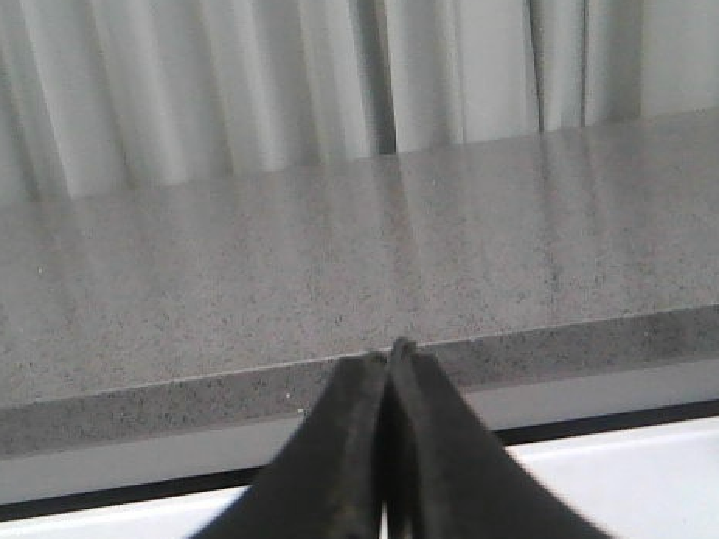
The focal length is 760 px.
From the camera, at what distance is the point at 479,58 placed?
109.0 centimetres

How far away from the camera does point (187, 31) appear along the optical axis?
110.2cm

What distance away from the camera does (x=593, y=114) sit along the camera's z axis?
1.12 meters

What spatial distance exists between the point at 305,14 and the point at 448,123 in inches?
10.50

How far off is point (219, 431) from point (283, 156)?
64.9 cm

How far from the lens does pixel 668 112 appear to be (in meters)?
1.16

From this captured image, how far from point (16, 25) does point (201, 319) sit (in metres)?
0.68

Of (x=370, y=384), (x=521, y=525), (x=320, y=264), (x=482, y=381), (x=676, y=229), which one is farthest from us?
(x=320, y=264)

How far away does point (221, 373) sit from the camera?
55.3 centimetres

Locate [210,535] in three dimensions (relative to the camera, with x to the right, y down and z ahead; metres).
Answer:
(-0.014, 0.024, 0.072)

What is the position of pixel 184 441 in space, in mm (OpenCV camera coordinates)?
(-130, 127, 578)

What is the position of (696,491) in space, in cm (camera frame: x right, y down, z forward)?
(22.0, 14.4, 50.1)

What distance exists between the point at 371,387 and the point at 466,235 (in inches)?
25.37

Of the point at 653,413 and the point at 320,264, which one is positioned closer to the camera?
the point at 653,413

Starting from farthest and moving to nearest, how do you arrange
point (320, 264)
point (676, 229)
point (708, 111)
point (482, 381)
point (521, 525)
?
point (708, 111)
point (320, 264)
point (676, 229)
point (482, 381)
point (521, 525)

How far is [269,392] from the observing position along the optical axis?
21.91 inches

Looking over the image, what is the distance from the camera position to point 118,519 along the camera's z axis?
22.76 inches

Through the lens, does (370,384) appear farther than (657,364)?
No

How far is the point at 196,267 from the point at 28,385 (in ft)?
0.76

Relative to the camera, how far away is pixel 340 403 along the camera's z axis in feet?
0.35

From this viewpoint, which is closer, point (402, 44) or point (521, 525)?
point (521, 525)

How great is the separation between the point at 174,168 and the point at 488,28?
0.51 meters

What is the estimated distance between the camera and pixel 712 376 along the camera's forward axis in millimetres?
566
